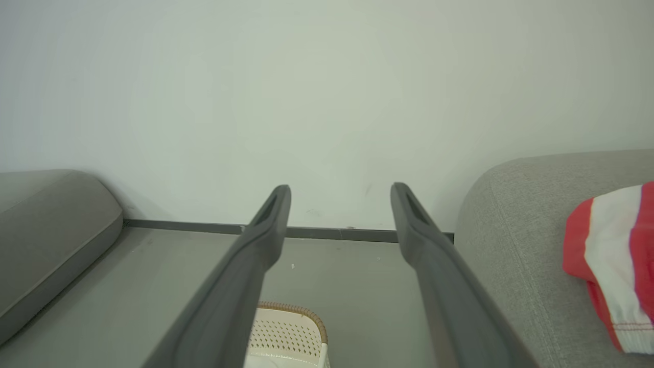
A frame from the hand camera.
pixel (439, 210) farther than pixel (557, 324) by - 0.42 m
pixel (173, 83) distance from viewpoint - 0.62 m
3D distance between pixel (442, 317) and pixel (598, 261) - 0.21 m
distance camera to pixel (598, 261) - 0.18 m
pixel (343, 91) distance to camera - 0.52 m
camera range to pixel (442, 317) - 0.06 m
